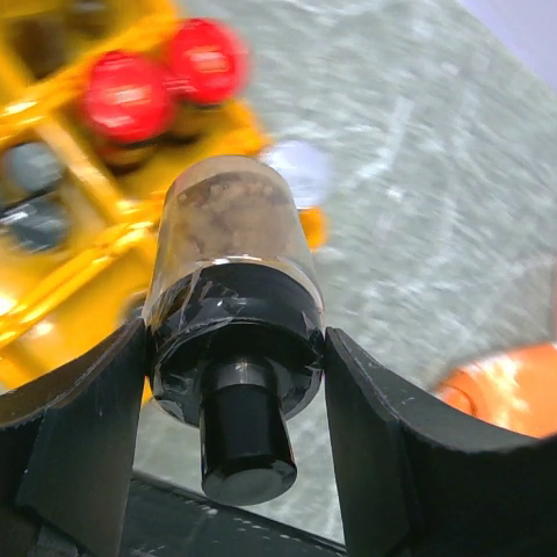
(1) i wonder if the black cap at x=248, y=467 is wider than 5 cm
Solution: no
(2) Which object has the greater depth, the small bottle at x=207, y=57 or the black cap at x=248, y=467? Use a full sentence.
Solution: Between the small bottle at x=207, y=57 and the black cap at x=248, y=467, the object deeper in the scene is the small bottle.
